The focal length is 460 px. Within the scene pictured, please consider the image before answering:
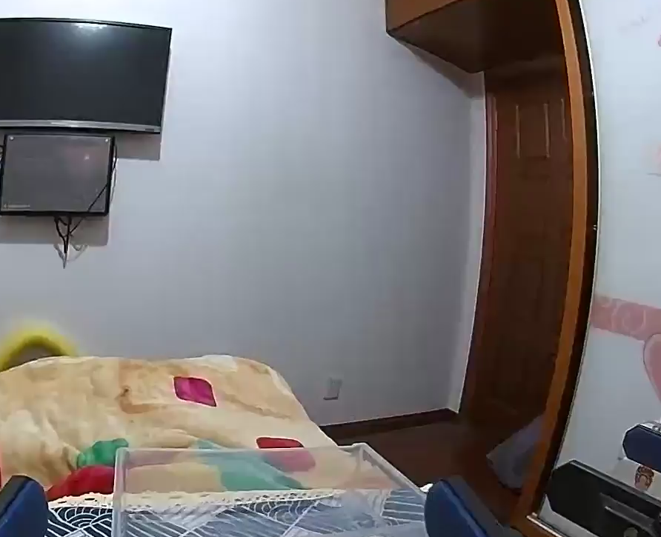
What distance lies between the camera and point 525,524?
4.285 feet

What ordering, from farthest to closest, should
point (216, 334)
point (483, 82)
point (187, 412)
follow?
point (483, 82)
point (216, 334)
point (187, 412)

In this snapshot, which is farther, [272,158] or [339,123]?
[339,123]

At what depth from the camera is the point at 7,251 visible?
1.290 m

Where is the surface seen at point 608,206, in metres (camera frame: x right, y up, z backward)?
(0.904, 0.238, -1.273)

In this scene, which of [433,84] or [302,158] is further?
[433,84]

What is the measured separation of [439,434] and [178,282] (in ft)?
5.260

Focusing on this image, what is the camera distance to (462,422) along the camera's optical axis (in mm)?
2447

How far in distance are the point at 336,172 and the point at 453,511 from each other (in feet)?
6.470

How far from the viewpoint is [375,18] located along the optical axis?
6.897 ft

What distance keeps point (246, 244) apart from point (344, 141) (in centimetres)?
67.1

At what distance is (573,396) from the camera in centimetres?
131.3

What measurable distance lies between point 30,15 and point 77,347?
131.1 cm

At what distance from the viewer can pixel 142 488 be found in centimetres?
40.0

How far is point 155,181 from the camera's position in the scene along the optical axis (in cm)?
157.5

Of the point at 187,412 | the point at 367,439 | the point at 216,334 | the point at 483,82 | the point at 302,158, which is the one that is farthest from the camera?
the point at 483,82

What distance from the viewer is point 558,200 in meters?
2.057

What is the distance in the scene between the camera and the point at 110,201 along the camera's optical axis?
143.6 cm

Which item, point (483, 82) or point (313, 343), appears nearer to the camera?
point (313, 343)

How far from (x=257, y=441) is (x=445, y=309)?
1.901m

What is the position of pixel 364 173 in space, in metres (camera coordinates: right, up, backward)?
(0.168, 0.441, -2.094)

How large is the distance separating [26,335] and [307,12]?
5.975 feet

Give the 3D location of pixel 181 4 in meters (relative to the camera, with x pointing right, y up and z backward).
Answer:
(-0.532, 1.108, -1.574)
